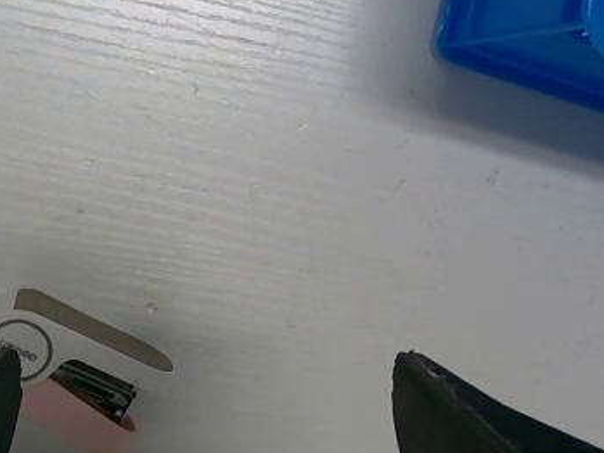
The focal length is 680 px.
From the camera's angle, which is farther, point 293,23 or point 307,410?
point 307,410

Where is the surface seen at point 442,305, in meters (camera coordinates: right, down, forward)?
(0.057, 0.032, 0.282)

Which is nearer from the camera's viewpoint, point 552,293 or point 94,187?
point 94,187

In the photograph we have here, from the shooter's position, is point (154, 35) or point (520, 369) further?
point (520, 369)

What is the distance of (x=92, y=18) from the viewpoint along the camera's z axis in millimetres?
220

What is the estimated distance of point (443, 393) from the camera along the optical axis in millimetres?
116

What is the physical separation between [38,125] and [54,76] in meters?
0.017

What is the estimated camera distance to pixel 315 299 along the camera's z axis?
26.3 centimetres

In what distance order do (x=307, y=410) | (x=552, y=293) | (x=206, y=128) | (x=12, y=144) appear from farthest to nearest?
1. (x=552, y=293)
2. (x=307, y=410)
3. (x=206, y=128)
4. (x=12, y=144)

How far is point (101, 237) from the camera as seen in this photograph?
23.2 centimetres

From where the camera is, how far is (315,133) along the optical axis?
0.252 metres

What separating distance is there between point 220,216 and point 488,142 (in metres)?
0.110

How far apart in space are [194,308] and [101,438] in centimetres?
5.7

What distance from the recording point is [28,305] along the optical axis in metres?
0.209

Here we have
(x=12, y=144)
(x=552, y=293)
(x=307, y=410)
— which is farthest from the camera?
(x=552, y=293)

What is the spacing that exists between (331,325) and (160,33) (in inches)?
4.92

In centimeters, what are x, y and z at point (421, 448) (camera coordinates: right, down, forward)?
(2.2, 4.1, 12.6)

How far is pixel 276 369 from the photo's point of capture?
26.3 centimetres

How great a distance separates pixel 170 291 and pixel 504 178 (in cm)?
13.9

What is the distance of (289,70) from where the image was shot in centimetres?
24.5

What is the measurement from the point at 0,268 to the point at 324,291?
0.119m

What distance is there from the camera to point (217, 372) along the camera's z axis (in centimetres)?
25.5

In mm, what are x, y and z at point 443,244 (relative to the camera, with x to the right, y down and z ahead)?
(56, 8, 277)
